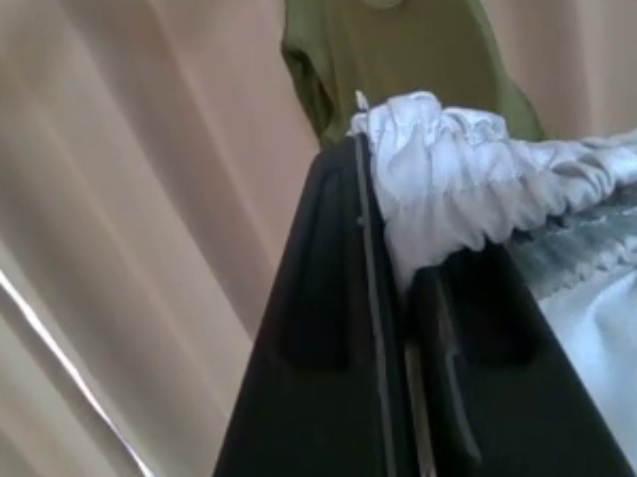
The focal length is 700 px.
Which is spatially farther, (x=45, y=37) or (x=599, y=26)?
(x=599, y=26)

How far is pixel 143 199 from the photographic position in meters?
0.727

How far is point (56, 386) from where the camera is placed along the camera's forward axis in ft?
2.674

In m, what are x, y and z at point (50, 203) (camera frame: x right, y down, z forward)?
(-0.266, -0.036, 0.691)

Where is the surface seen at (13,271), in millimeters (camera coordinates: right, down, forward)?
(-311, 33, 718)

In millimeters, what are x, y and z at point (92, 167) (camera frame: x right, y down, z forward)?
(-223, -71, 686)

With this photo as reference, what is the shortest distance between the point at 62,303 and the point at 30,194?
0.139 meters

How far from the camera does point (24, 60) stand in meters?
0.607

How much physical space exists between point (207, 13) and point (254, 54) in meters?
0.063

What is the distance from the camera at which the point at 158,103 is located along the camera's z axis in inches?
26.62

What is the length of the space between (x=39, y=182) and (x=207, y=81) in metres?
0.190

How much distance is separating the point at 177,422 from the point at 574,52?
68.2cm

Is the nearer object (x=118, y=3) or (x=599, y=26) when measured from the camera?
(x=118, y=3)

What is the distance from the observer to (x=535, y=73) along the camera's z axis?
2.660 ft

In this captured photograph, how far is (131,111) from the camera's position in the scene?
2.198 ft

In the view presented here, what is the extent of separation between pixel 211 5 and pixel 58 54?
14.6 cm

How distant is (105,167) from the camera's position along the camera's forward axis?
0.691 meters

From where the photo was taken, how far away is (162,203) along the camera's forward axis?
74.1cm

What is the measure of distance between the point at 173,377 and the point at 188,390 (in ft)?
0.105

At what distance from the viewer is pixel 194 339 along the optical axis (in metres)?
0.853
